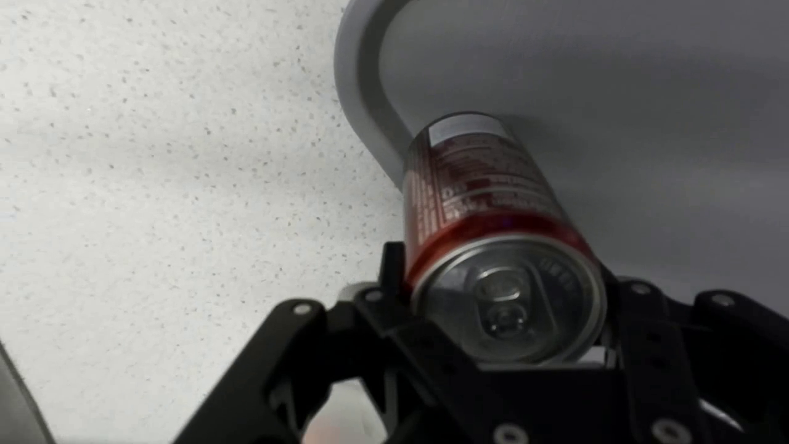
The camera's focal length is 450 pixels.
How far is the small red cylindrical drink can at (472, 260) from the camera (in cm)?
13.5
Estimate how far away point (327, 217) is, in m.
0.28
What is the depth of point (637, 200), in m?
0.26
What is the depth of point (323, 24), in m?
0.22
